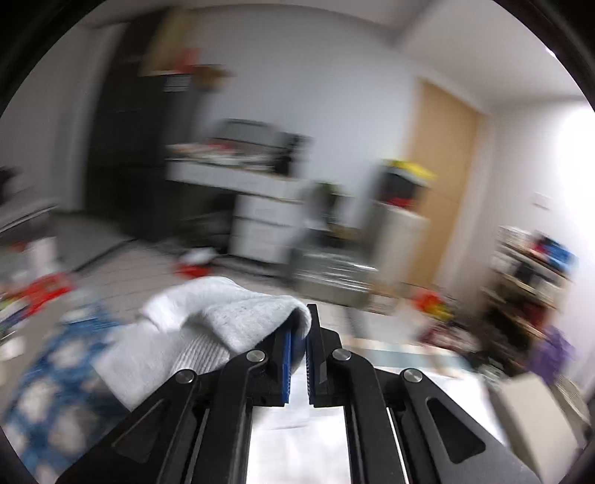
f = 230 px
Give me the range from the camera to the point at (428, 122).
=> about 1663 mm
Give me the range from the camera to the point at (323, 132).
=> about 1756 mm
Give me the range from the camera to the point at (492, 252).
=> about 1470 mm
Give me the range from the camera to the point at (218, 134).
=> about 1710 mm
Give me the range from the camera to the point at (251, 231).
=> about 1621 mm
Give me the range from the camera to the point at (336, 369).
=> about 78 mm
